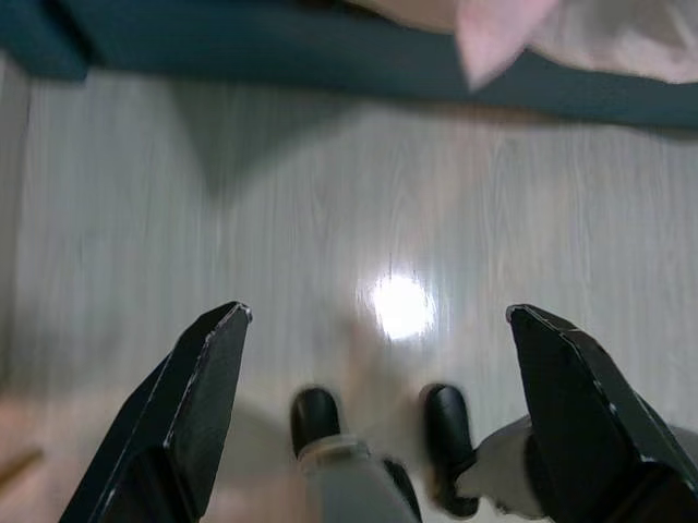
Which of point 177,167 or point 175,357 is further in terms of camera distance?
point 177,167

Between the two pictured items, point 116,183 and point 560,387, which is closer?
point 560,387

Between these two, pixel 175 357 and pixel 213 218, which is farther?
pixel 213 218

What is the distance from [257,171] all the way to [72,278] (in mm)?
302

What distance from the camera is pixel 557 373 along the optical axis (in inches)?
3.46

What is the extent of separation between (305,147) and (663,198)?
24.89 inches

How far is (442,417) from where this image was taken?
0.630 meters

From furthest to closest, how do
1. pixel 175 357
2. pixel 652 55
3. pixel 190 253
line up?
1. pixel 190 253
2. pixel 652 55
3. pixel 175 357

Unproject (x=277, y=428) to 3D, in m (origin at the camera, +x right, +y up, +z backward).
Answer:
(-0.102, -0.236, -0.613)

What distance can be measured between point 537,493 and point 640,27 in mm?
477

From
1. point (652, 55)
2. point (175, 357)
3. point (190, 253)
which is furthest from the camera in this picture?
point (190, 253)

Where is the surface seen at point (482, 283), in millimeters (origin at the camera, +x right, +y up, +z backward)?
(207, -40, -696)

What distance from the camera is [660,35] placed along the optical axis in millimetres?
479

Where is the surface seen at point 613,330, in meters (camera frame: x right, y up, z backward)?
(0.424, -0.117, -0.711)

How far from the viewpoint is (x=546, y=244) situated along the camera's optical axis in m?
0.725

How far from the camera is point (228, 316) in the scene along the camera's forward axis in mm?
96

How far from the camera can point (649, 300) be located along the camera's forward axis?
28.83 inches

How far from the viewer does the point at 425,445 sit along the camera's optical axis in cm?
63.8

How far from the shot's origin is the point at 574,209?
29.32 inches

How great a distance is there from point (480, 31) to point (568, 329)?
220 millimetres

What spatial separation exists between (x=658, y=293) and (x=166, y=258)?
0.790 m

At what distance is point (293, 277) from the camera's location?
658mm

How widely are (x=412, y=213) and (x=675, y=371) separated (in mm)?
500
